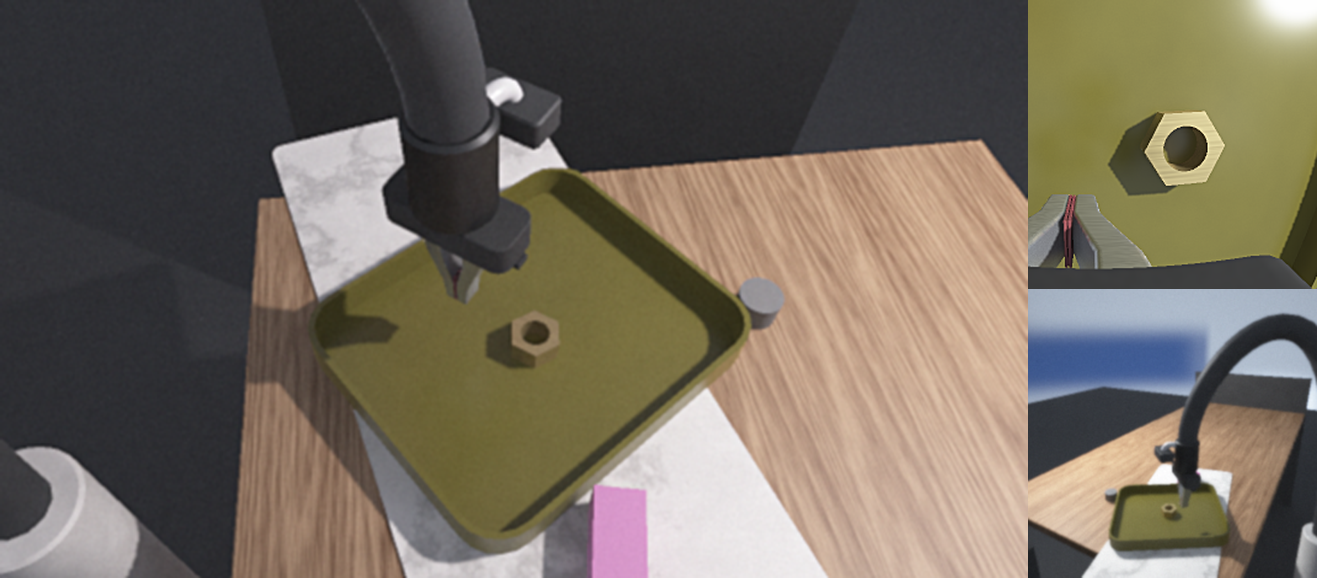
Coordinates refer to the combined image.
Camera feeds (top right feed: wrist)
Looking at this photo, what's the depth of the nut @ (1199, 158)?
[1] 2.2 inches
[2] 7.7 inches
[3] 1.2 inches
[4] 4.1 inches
[2] 7.7 inches
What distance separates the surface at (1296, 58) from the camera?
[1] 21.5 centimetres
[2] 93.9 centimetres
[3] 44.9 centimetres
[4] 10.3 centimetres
[1] 21.5 centimetres
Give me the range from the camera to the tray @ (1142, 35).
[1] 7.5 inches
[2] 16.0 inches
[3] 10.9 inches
[1] 7.5 inches
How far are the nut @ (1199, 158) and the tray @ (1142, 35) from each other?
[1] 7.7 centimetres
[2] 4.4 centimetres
[1] 7.7 centimetres
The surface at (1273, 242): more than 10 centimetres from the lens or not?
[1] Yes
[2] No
[1] Yes
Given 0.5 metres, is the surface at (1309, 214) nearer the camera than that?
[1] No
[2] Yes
[2] Yes
